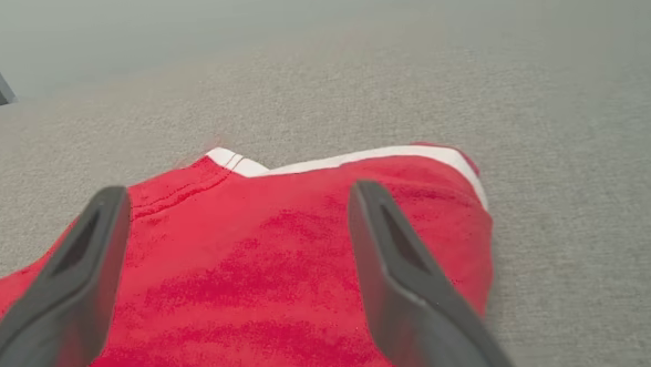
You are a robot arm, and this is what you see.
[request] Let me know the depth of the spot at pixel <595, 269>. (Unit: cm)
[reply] 21.2 cm from the camera.
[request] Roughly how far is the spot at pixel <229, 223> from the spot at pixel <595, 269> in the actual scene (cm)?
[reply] Around 13.1 cm.
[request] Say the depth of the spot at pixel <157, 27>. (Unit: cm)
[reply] Roughly 78.9 cm.
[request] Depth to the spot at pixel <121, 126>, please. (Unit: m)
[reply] It's about 0.393 m away.
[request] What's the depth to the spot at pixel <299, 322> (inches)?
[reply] Depth: 6.7 in.
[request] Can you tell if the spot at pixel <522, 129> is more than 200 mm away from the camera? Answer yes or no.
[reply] yes
